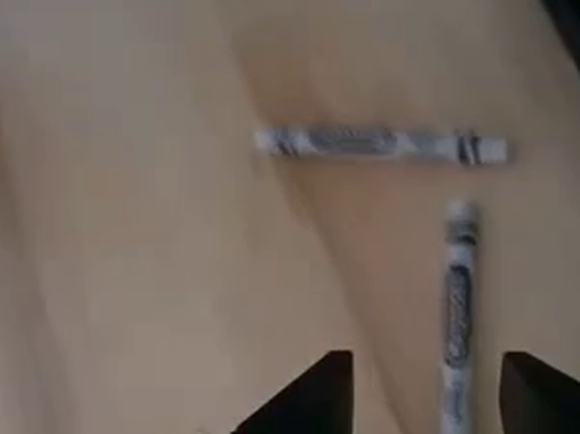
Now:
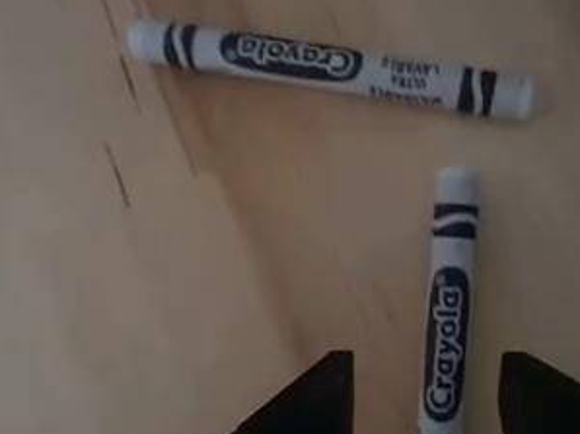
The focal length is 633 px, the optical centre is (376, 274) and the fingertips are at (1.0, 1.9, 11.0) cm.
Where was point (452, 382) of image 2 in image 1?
[463, 341]
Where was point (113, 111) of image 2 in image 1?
[249, 192]
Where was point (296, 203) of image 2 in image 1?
[364, 234]
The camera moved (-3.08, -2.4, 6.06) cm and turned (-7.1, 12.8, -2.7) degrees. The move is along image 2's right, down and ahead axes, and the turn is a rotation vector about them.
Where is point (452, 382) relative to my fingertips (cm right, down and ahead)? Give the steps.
Same point in image 1: (463, 341)
Lens distortion: small
Without the rotation = (463, 341) rotated by (7.1, -12.8, 2.7) degrees = (319, 263)
Parallax in x = 319 - 452 = -133 px
Pixels from centre = 319 - 376 = -57 px
Depth = (focal length * move right - pixels from centre * move ahead) / parallax = (633 * (-3.08) - (-57) * 6.06) / (-133) = (-1949.64 - (-345.42)) / (-133) = -1604.22 / (-133) = 12.1 cm
Right of the camera = (x - centre x) * depth / focal length = (452 - 376) * 12.1 / 633 = 1.5 cm
Down from the camera = (y - centre y) * depth / focal length = (382 - 274) * 12.1 / 633 = 2.1 cm
From the fingertips = (right, down, depth) - fingertips = (1.5, 2.1, 12.1) - (1.0, 1.9, 11.0) = (0.5, 0.2, 1.1) cm
If I closed now, would that point be between the fingertips? maybe
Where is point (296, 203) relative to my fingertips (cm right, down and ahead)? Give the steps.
Same point in image 1: (364, 234)
Lens distortion: small
Without the rotation = (364, 234) rotated by (7.1, -12.8, 2.7) degrees = (222, 148)
Parallax in x = 222 - 296 = -74 px
Pixels from centre = 222 - 376 = -154 px
Depth = (focal length * move right - pixels from centre * move ahead) / parallax = (633 * (-3.08) - (-154) * 6.06) / (-74) = (-1949.64 - (-933.24)) / (-74) = -1016.4 / (-74) = 13.7 cm
Right of the camera = (x - centre x) * depth / focal length = (296 - 376) * 13.7 / 633 = -1.7 cm
Down from the camera = (y - centre y) * depth / focal length = (203 - 274) * 13.7 / 633 = -1.5 cm
From the fingertips = (right, down, depth) - fingertips = (-1.7, -1.5, 13.7) - (1.0, 1.9, 11.0) = (-2.7, -3.4, 2.7) cm
If I closed now, would that point be between the fingertips? no
